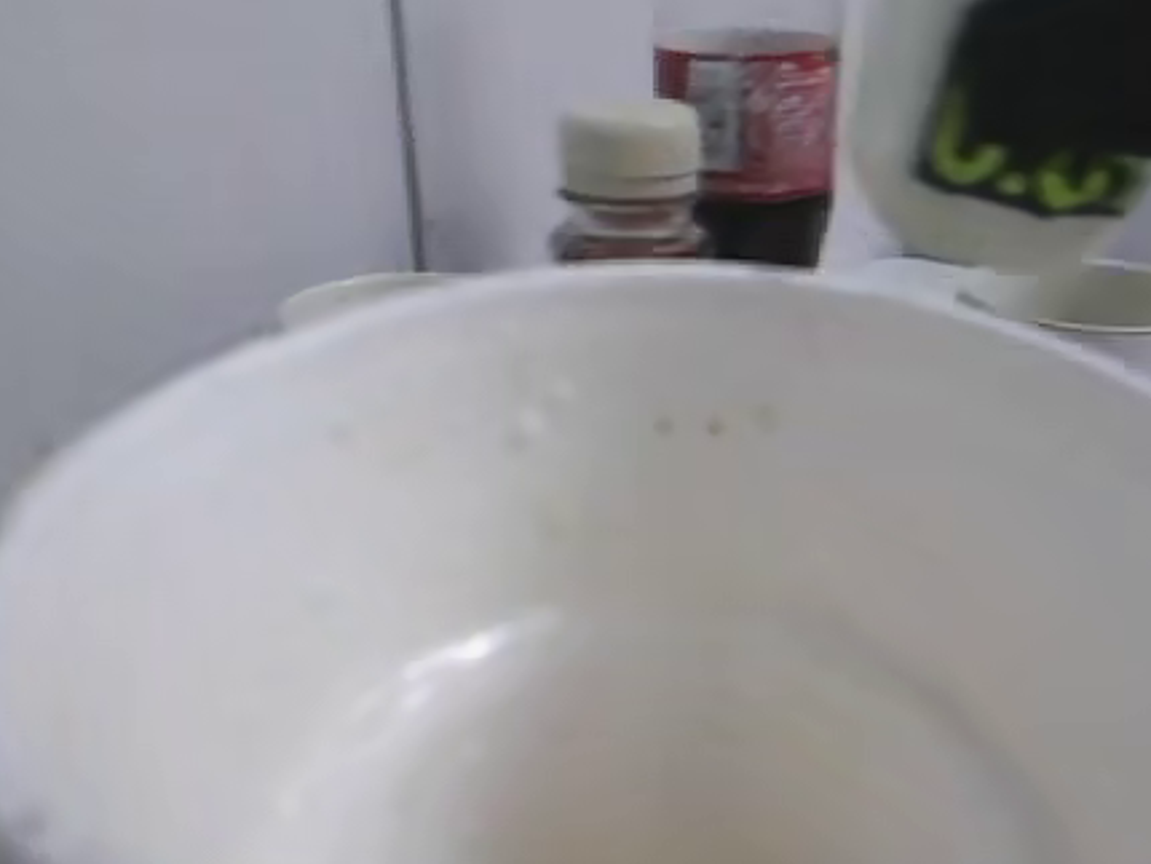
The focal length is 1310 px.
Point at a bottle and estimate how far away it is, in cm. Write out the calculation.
Position in the image: (630, 156)
Edge pixels: (564, 182), (698, 178)
Size in pixels = √((698 - 564)² + (182 - 178)²) = 134 px
True size ≈ 3.0 cm
Distance = focal length × true size / size in pixels = 1310 × 3.0 / 134 = 29.3 cm
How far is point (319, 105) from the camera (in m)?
0.443
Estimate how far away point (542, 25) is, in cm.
50.7
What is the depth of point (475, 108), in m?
0.495
